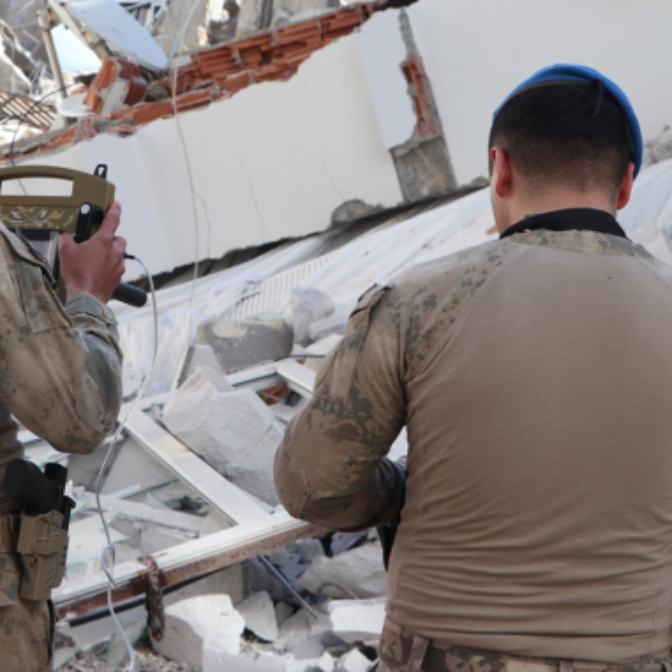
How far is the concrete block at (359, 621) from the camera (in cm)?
245.1
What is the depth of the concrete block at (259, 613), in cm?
267.2
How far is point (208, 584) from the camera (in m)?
2.685
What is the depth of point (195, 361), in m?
3.785
